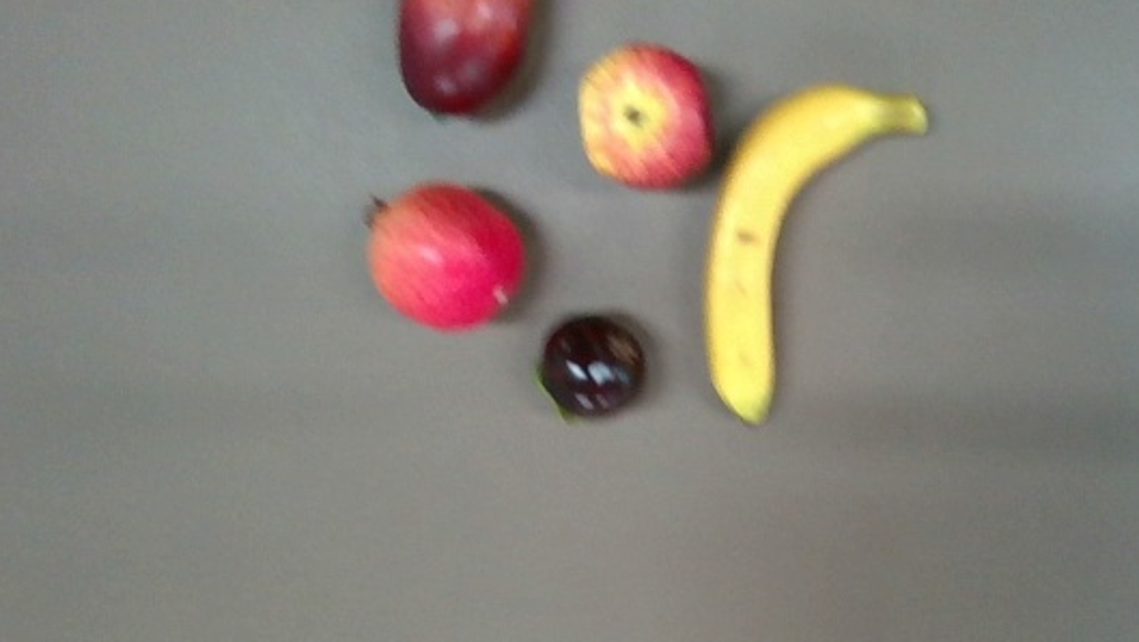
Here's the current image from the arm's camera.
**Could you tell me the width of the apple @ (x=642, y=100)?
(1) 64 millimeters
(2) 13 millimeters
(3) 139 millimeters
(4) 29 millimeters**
(1)

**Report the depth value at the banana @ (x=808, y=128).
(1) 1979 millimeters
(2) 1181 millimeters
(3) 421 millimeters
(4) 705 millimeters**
(3)

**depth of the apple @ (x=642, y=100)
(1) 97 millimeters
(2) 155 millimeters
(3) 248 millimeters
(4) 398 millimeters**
(4)

